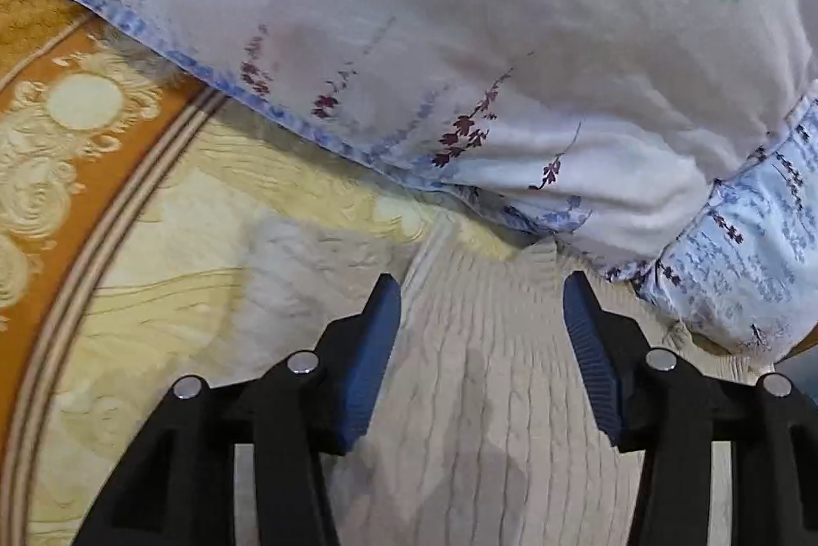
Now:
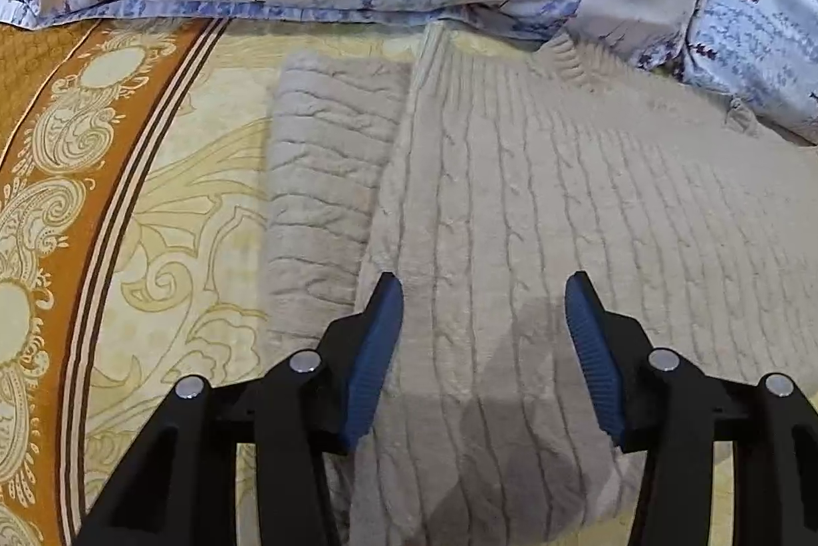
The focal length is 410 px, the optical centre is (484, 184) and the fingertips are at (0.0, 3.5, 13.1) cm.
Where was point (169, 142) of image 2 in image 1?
[125, 253]
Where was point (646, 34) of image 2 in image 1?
[627, 257]
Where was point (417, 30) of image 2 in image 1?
[413, 195]
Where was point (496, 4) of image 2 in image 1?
[501, 195]
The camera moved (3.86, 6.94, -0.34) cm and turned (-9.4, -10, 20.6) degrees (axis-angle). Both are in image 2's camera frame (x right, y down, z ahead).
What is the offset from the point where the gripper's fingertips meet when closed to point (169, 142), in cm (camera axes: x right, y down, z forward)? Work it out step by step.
In image 1: (125, 253)
Lens distortion: too large to triangulate
Estimated depth ≈ 14.2 cm
Right of the camera ≈ -14.1 cm
Down from the camera ≈ -1.9 cm
From the fingertips = (right, down, depth) - fingertips = (-14.1, -1.9, 14.2) - (0.0, 3.5, 13.1) = (-14.1, -5.4, 1.1) cm
Is that point where the fingertips would close? no
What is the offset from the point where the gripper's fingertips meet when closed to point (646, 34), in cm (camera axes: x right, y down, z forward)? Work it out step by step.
In image 1: (627, 257)
Lens distortion: too large to triangulate
Estimated depth ≈ 26.7 cm
Right of the camera ≈ 11.8 cm
Down from the camera ≈ -10.9 cm
From the fingertips = (right, down, depth) - fingertips = (11.8, -10.9, 26.7) - (0.0, 3.5, 13.1) = (11.8, -14.4, 13.6) cm
Is that point where the fingertips would close? no
